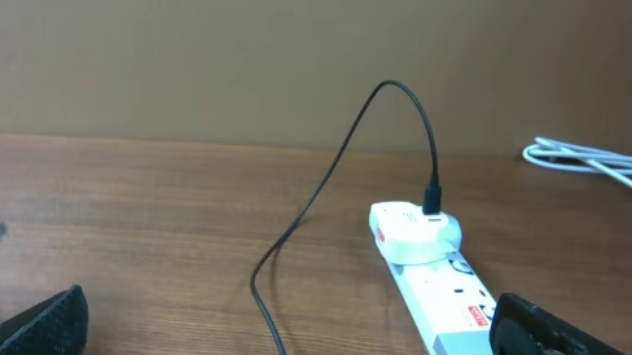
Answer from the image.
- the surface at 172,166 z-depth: 57 cm
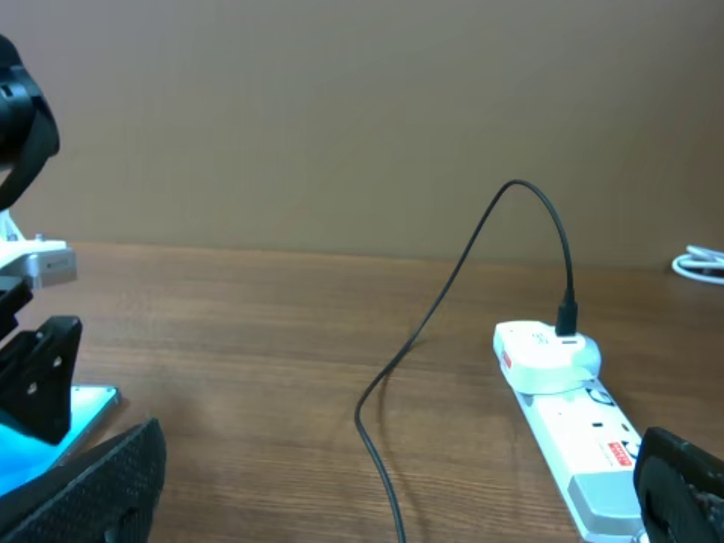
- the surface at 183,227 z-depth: 68 cm
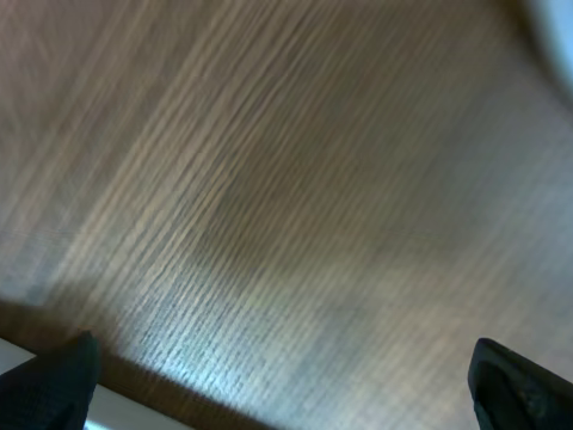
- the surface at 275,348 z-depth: 13 cm
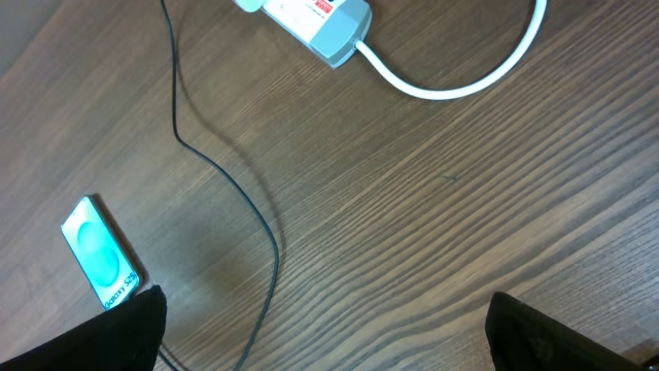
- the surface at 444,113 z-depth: 30 cm
